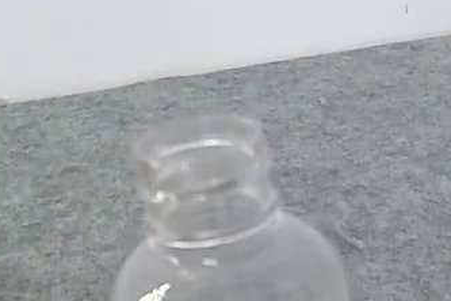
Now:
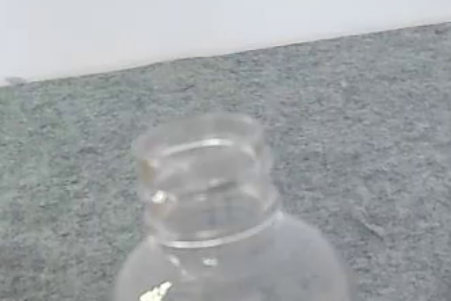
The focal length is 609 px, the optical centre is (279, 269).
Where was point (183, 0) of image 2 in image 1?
[163, 21]
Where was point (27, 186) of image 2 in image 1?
[11, 206]
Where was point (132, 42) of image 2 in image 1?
[113, 63]
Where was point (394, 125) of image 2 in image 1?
[373, 140]
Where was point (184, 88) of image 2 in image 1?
[166, 107]
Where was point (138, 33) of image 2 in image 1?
[120, 53]
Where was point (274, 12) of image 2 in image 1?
[253, 32]
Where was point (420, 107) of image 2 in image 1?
[398, 122]
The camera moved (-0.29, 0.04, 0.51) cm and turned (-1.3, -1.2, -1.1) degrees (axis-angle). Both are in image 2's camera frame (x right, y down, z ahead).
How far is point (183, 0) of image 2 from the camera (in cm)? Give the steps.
Same point in image 1: (163, 21)
Lens distortion: small
Corrected for the turn = (163, 21) rotated by (1.3, 1.2, 1.1) degrees = (180, 4)
Disparity in y = 4 - 0 = 4 px, too small to triangulate
Estimated depth ≈ 45.5 cm
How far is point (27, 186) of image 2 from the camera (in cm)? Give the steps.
Same point in image 1: (11, 206)
Lens distortion: small
Corrected for the turn = (11, 206) rotated by (1.3, 1.2, 1.1) degrees = (27, 188)
Disparity in y = 188 - 186 = 2 px, too small to triangulate
Estimated depth ≈ 37.6 cm
